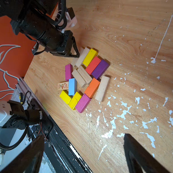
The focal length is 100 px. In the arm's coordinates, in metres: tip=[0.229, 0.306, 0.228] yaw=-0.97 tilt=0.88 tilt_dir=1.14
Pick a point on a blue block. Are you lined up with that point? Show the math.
Blue block: at (72, 86)
Going straight down, the gripper lands at: (125, 121)
Error right in the picture: about -0.174 m
Error up in the picture: about 0.109 m
Picture right, in the arm's axes = (cos(yaw), sin(yaw)) = (cos(-0.97), sin(-0.97)) = (0.565, -0.825)
Picture up, in the arm's axes = (-sin(yaw), cos(yaw)) = (0.825, 0.565)
Move = error right * picture right + error up * picture up = -0.174 * (0.565, -0.825) + 0.109 * (0.825, 0.565) = (-0.008, 0.205) m
Target = tip + move = (0.229, 0.306) + (-0.008, 0.205) = (0.221, 0.511) m
Distance to move = sqrt((-0.008)^2 + 0.205^2) = 0.205 m
Lined up (within 0.02 m)? 0.205 >= 0.02, so no
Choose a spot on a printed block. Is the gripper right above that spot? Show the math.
Printed block: at (63, 85)
Going straight down, the gripper lands at: (125, 121)
Error right in the picture: about -0.223 m
Error up in the picture: about 0.117 m
Picture right, in the arm's axes = (cos(yaw), sin(yaw)) = (cos(-0.97), sin(-0.97)) = (0.565, -0.825)
Picture up, in the arm's axes = (-sin(yaw), cos(yaw)) = (0.825, 0.565)
Move = error right * picture right + error up * picture up = -0.223 * (0.565, -0.825) + 0.117 * (0.825, 0.565) = (-0.029, 0.250) m
Target = tip + move = (0.229, 0.306) + (-0.029, 0.250) = (0.200, 0.556) m
Distance to move = sqrt((-0.029)^2 + 0.250^2) = 0.252 m
Lined up (within 0.02 m)? 0.252 >= 0.02, so no
